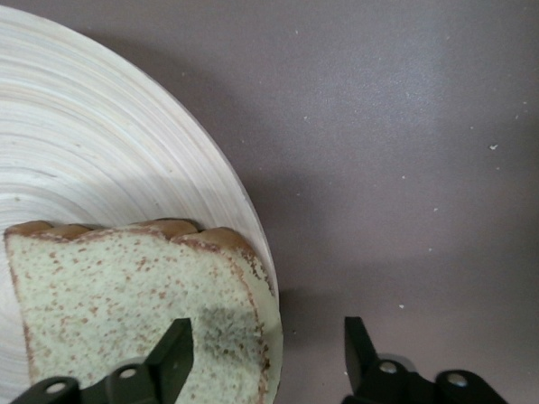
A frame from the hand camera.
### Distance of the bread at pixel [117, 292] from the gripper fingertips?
~79 mm

